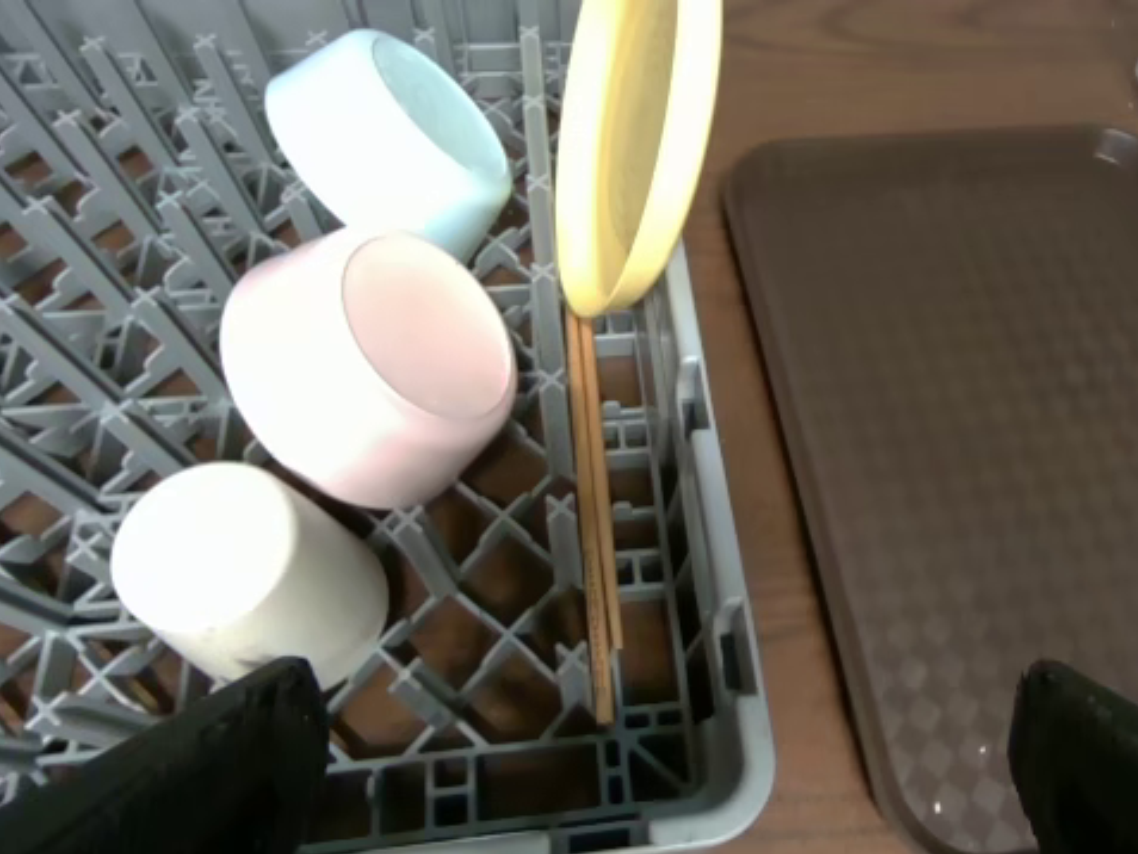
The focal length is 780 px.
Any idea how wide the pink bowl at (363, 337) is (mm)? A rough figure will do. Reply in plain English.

For the pink bowl at (363, 337), the width is 106 mm.

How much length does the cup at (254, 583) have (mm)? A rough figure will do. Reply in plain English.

The actual length of the cup at (254, 583) is close to 101 mm.

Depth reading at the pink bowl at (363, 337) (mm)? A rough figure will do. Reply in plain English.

From where the picture was taken, the pink bowl at (363, 337) is about 277 mm away.

